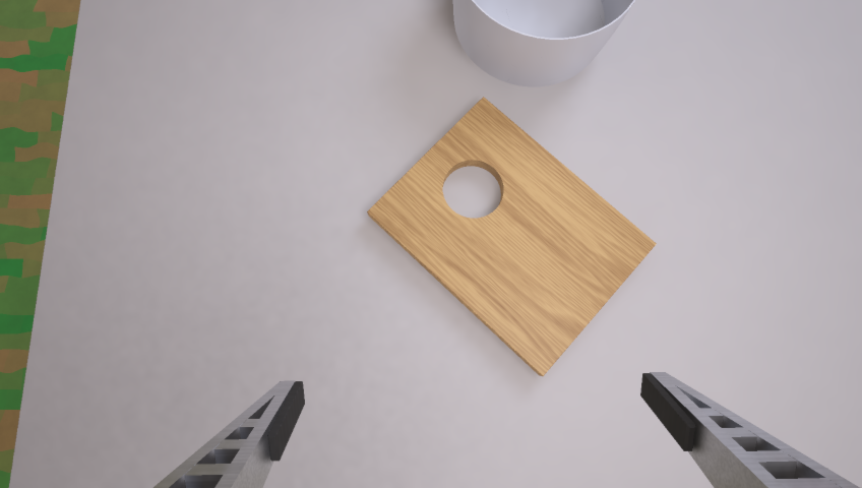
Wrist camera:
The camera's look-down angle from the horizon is 78 degrees.
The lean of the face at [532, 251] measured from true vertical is 90 degrees.
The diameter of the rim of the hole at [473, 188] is 5.0 cm.
